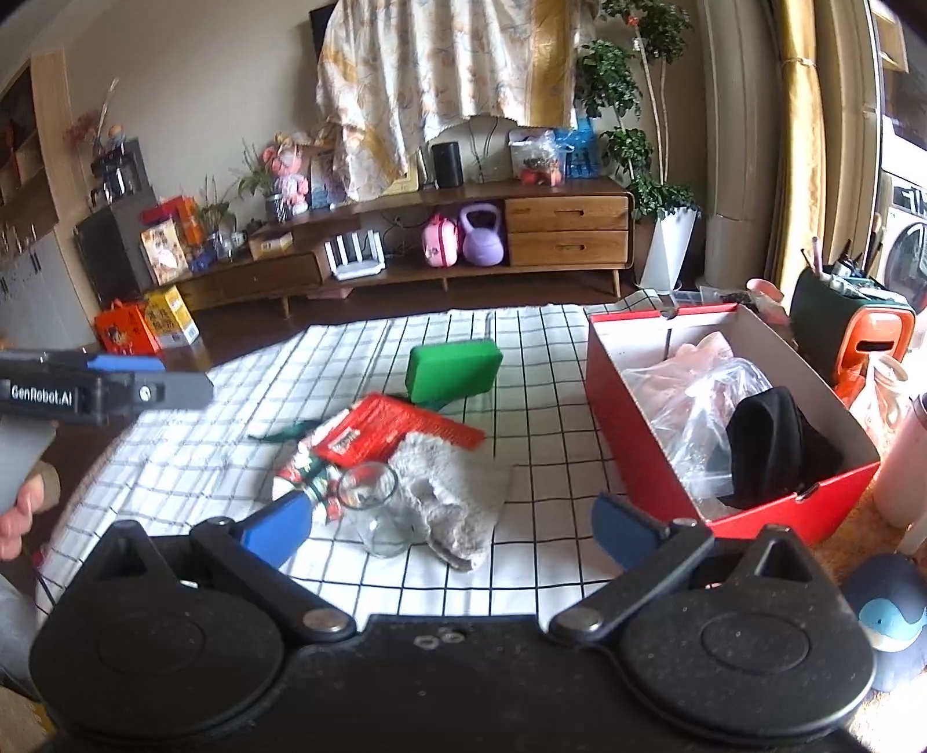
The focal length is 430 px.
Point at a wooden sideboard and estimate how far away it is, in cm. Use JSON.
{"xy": [574, 226], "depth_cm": 160.1}
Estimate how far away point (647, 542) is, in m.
0.093
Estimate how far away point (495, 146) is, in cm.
176.2
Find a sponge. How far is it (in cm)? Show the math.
Position in the image: (445, 372)
Edges: (406, 377), (498, 367)
Span in the image = sqrt((498 - 406)^2 + (377 - 367)^2) = 93 px
Actual span: about 11.3 cm
Depth = focal length * actual span / span in the image = 430 * 11.3 / 93 = 52.2 cm
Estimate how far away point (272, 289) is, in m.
1.928
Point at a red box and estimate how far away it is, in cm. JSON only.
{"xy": [638, 338], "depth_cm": 46.9}
